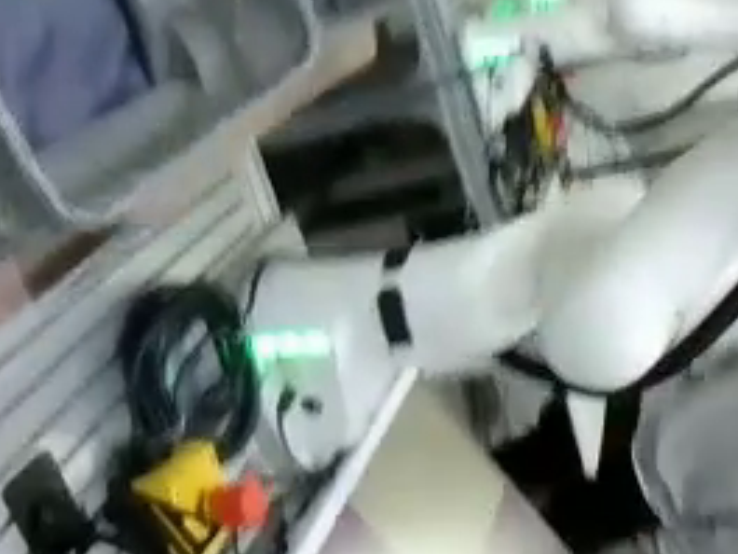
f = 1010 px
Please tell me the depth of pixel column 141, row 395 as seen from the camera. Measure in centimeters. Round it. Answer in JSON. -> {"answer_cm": 79}
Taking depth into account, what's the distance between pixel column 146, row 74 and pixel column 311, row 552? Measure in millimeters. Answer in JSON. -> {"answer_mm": 475}
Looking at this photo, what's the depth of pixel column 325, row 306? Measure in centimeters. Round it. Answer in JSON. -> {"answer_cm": 92}
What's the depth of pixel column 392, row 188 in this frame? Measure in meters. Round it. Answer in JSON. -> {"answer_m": 2.34}
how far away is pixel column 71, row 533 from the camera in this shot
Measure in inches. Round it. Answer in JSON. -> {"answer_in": 27}
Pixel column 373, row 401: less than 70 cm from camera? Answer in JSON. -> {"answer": false}
